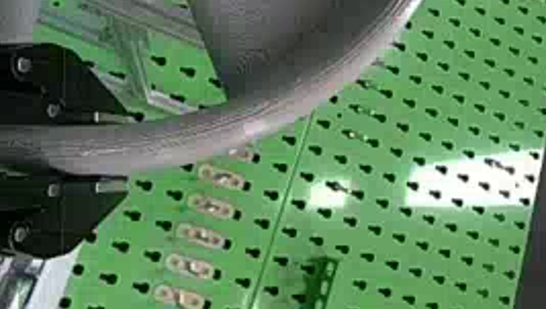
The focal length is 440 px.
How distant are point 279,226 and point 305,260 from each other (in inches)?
2.98

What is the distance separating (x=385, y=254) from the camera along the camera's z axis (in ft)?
2.573

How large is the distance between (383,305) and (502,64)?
546 mm

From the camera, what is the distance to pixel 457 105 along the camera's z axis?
0.850 metres

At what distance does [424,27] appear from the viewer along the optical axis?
854mm

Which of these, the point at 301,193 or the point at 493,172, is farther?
the point at 493,172

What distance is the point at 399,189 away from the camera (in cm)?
80.4

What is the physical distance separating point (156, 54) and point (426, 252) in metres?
0.592

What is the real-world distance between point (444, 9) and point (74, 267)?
2.677 feet

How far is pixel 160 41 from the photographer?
0.747 m

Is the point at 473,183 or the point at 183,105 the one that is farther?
the point at 473,183

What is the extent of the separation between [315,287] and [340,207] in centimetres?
14.3

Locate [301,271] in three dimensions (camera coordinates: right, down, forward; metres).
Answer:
(0.050, 0.198, 0.753)

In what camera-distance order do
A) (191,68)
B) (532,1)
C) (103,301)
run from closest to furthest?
(103,301)
(191,68)
(532,1)

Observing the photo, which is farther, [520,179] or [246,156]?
[520,179]

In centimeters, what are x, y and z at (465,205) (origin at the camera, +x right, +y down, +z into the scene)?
(37.1, 9.9, 82.8)

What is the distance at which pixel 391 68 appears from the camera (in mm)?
838

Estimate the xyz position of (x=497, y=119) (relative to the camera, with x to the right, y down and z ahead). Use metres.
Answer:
(0.458, -0.071, 0.867)

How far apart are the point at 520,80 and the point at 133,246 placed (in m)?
0.812

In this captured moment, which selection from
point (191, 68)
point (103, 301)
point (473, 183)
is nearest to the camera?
point (103, 301)

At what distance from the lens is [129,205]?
710 mm

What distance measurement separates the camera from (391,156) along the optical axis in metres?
0.808

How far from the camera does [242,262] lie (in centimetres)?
73.2
